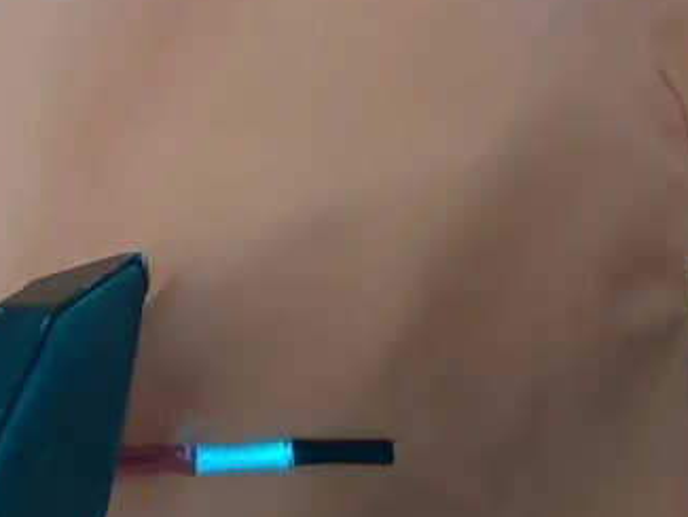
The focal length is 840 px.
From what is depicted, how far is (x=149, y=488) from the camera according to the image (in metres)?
0.107

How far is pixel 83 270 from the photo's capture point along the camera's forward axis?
0.302 feet

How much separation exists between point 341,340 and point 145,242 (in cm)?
3.0

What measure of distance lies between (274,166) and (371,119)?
0.047 feet

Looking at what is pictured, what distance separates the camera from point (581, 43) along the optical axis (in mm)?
111

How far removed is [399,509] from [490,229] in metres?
0.036

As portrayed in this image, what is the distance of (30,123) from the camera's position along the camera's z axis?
11.2cm

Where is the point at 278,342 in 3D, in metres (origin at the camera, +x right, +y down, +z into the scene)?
(-0.008, 0.010, 0.106)

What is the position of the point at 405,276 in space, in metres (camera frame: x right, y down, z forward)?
(0.008, 0.002, 0.104)

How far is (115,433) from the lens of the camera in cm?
9.1

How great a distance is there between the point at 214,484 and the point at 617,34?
8.1cm

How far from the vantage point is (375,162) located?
108 millimetres

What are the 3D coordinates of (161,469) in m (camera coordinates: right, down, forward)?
(-0.023, 0.026, 0.105)

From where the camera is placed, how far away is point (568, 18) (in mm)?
111

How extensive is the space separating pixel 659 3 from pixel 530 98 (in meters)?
0.030

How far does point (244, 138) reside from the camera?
0.112 m

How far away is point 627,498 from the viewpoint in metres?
0.102

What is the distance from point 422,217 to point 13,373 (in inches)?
2.12
